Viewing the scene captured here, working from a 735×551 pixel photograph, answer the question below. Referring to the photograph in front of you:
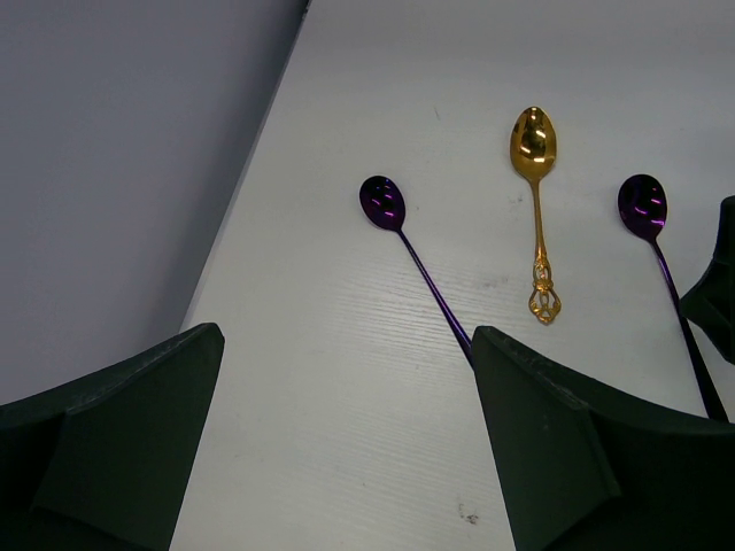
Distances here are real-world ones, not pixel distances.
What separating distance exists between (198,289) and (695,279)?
1.474ft

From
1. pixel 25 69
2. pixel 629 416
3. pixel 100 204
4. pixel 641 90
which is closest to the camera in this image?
pixel 629 416

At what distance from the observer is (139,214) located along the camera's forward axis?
0.403 metres

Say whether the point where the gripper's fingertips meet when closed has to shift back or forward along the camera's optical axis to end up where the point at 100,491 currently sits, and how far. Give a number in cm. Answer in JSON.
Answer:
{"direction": "back", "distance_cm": 6.7}

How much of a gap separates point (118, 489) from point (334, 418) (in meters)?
0.296

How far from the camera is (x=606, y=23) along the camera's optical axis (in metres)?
0.470

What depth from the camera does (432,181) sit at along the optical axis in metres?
0.440

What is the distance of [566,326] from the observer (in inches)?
14.38

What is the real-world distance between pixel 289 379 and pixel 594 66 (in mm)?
433

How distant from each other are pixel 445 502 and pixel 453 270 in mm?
190

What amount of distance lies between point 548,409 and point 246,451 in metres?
0.341

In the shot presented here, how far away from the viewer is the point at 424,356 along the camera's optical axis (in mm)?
379

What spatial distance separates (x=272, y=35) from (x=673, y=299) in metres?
0.525

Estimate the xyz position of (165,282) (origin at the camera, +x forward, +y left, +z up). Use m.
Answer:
(0.448, 0.197, 0.000)

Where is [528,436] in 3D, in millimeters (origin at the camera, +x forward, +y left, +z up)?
(100, -37, -35)

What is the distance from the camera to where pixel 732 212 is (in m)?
0.236

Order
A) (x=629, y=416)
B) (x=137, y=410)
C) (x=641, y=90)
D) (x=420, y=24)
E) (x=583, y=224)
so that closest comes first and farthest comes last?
(x=629, y=416), (x=137, y=410), (x=583, y=224), (x=641, y=90), (x=420, y=24)

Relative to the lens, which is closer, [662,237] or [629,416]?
[629,416]

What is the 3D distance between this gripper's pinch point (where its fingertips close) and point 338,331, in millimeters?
255

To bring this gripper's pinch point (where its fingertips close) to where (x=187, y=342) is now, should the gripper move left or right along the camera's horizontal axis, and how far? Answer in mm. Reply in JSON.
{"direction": "left", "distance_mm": 43}

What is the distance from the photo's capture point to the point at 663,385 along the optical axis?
1.099ft

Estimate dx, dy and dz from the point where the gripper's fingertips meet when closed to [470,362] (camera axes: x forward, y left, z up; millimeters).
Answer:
(219, -94, -48)

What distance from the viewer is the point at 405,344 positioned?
0.386 meters

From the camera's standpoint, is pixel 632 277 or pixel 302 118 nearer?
pixel 632 277

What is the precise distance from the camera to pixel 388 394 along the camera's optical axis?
1.224 feet

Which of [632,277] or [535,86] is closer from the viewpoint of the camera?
[632,277]

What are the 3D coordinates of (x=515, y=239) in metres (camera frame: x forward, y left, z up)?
(0.401, -0.136, 0.039)
